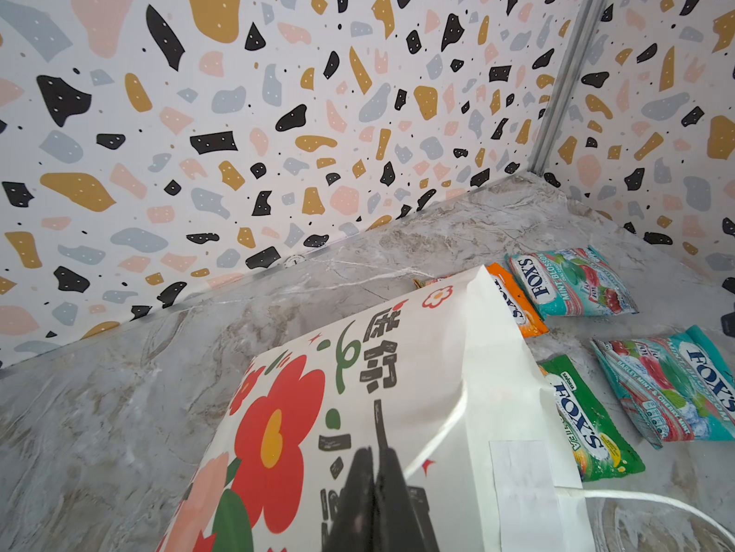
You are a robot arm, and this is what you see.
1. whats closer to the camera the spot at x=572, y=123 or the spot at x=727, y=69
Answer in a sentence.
Comparing the spot at x=572, y=123 and the spot at x=727, y=69, the smaller distance from the camera belongs to the spot at x=727, y=69.
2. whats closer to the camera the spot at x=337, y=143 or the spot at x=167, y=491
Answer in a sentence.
Comparing the spot at x=337, y=143 and the spot at x=167, y=491, the smaller distance from the camera belongs to the spot at x=167, y=491.
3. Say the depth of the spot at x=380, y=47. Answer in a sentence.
The spot at x=380, y=47 is at a depth of 45.6 cm.
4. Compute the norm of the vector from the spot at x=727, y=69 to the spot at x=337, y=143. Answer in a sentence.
A string stretched from the spot at x=727, y=69 to the spot at x=337, y=143 would measure 59.5 cm.
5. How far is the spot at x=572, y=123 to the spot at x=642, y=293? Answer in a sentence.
The spot at x=572, y=123 and the spot at x=642, y=293 sit about 38.5 cm from each other.
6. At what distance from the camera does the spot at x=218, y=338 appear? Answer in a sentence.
The depth of the spot at x=218, y=338 is 45.8 cm.
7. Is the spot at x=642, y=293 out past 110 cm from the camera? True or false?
false
